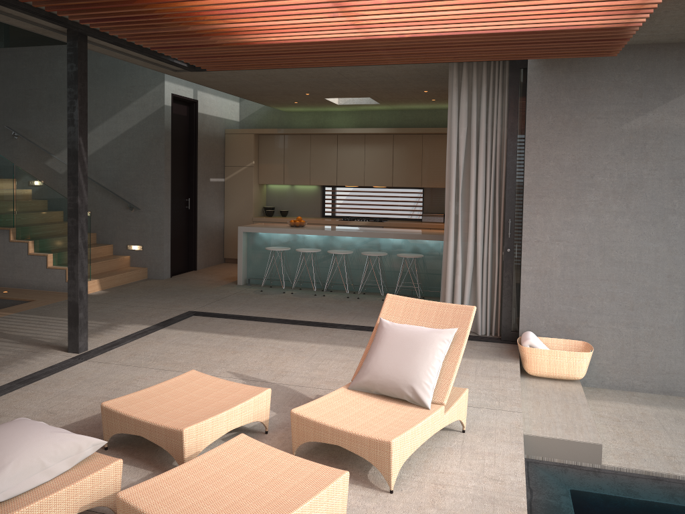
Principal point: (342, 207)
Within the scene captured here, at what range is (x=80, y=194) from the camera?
5.39 m

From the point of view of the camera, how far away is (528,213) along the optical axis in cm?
582

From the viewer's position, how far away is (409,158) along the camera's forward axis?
10.6 meters

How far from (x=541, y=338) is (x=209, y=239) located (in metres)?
6.70

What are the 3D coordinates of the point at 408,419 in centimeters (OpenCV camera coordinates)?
(38, 123, 343)

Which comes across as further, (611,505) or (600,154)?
(600,154)

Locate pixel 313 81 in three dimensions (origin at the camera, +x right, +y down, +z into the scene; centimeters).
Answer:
(-39, -169, 796)

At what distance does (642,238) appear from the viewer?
218 inches

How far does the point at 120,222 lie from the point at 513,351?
21.7 feet

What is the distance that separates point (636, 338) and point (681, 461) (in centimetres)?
153

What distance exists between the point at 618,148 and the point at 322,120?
6640mm

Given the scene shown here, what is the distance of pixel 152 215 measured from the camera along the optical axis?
9.45 metres

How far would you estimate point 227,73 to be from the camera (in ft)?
24.5

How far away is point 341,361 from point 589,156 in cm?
304

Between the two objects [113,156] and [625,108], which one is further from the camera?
[113,156]

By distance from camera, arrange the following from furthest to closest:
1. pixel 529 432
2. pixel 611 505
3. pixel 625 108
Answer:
pixel 625 108 → pixel 529 432 → pixel 611 505

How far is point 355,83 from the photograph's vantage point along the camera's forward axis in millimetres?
8004

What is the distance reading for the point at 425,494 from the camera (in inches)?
124

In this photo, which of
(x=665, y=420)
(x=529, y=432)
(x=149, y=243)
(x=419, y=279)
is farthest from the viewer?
(x=149, y=243)

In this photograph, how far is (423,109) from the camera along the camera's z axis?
1077 centimetres

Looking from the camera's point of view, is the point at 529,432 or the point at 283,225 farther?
the point at 283,225

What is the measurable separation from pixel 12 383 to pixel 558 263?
4893 millimetres

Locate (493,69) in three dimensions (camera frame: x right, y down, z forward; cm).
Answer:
(159, -145, 624)
